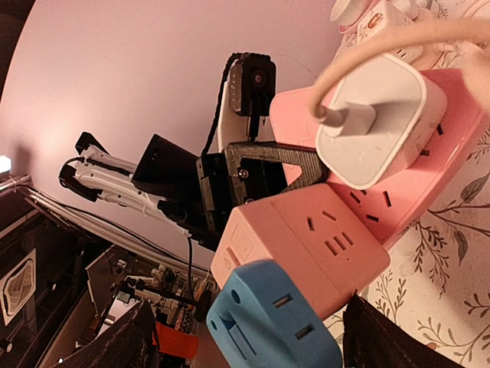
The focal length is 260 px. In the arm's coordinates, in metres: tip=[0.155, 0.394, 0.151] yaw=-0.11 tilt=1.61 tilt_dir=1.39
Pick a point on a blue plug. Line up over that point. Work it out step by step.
Blue plug: pixel (269, 322)
Going straight down, the gripper lands at: (249, 316)
Gap right in the image ≈ 0.017 m
Gap up in the image ≈ -0.017 m
Image right, in the arm's axes = (cos(yaw), sin(yaw)) = (cos(-0.11), sin(-0.11)) = (0.994, -0.110)
Image up, in the arm's axes = (-sin(yaw), cos(yaw)) = (0.110, 0.994)
Move = gap right × image right + gap up × image up = 0.017 × (0.994, -0.110) + (-0.017) × (0.110, 0.994) = (0.015, -0.019) m
Target = tip + move = (0.155, 0.394) + (0.015, -0.019) = (0.170, 0.375) m
Distance to move = √(0.015² + (-0.019)²) = 0.024 m
Lined up already (within 0.02 m)? 0.024 ≥ 0.02, so no
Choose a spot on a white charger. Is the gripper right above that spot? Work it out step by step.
White charger: pixel (379, 116)
Going straight down, the gripper lands at: (249, 316)
Gap right in the image ≈ 0.084 m
Gap up in the image ≈ -0.002 m
Image right, in the arm's axes = (cos(yaw), sin(yaw)) = (cos(-0.11), sin(-0.11)) = (0.994, -0.110)
Image up, in the arm's axes = (-sin(yaw), cos(yaw)) = (0.110, 0.994)
Move = gap right × image right + gap up × image up = 0.084 × (0.994, -0.110) + (-0.002) × (0.110, 0.994) = (0.083, -0.011) m
Target = tip + move = (0.155, 0.394) + (0.083, -0.011) = (0.238, 0.383) m
Distance to move = √(0.083² + (-0.011)²) = 0.084 m
Lined up (within 0.02 m)? 0.084 ≥ 0.02, so no
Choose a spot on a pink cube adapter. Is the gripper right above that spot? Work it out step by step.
Pink cube adapter: pixel (306, 245)
Going straight down, the gripper lands at: (249, 316)
Gap right in the image ≈ 0.029 m
Gap up in the image ≈ 0.016 m
Image right, in the arm's axes = (cos(yaw), sin(yaw)) = (cos(-0.11), sin(-0.11)) = (0.994, -0.110)
Image up, in the arm's axes = (-sin(yaw), cos(yaw)) = (0.110, 0.994)
Move = gap right × image right + gap up × image up = 0.029 × (0.994, -0.110) + 0.016 × (0.110, 0.994) = (0.031, 0.013) m
Target = tip + move = (0.155, 0.394) + (0.031, 0.013) = (0.186, 0.407) m
Distance to move = √(0.031² + 0.013²) = 0.034 m
Lined up (within 0.02 m)? 0.034 ≥ 0.02, so no
